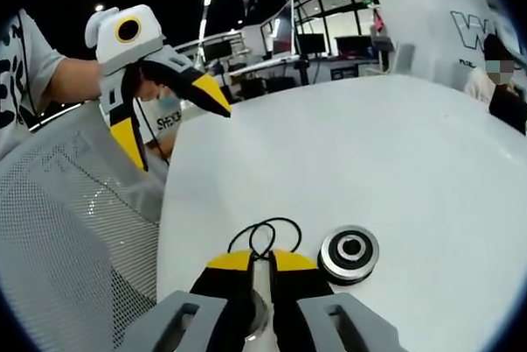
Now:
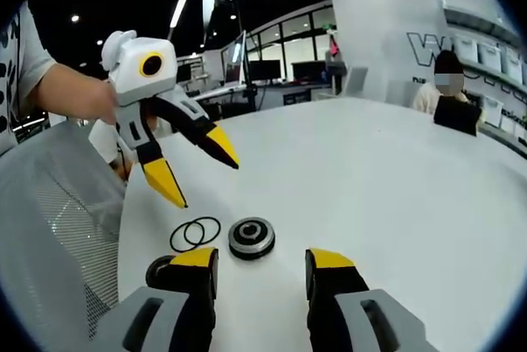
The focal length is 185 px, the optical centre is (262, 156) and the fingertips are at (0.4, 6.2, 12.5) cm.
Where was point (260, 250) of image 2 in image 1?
[361, 276]
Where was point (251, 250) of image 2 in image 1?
[350, 276]
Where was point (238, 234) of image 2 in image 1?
[335, 251]
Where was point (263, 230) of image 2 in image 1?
[368, 248]
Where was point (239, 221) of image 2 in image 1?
[336, 232]
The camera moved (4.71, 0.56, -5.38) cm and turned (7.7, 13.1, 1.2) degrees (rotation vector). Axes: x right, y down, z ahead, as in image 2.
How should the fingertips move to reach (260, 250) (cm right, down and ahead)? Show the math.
Match in image 1: (361, 276)
Lens distortion: too large to triangulate
Estimated depth ≈ 14.1 cm
Right of the camera ≈ -0.1 cm
Down from the camera ≈ 7.8 cm
Offset = (right, down, depth) − fingertips = (-0.1, 7.8, 14.1) − (0.4, 6.2, 12.5) = (-0.5, 1.6, 1.6) cm
Between the fingers? no
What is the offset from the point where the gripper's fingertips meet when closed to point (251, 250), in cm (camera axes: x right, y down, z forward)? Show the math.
Match in image 1: (350, 276)
Lens distortion: too large to triangulate
Estimated depth ≈ 14.1 cm
Right of the camera ≈ -0.9 cm
Down from the camera ≈ 7.9 cm
Offset = (right, down, depth) − fingertips = (-0.9, 7.9, 14.1) − (0.4, 6.2, 12.5) = (-1.3, 1.7, 1.6) cm
Between the fingers? no
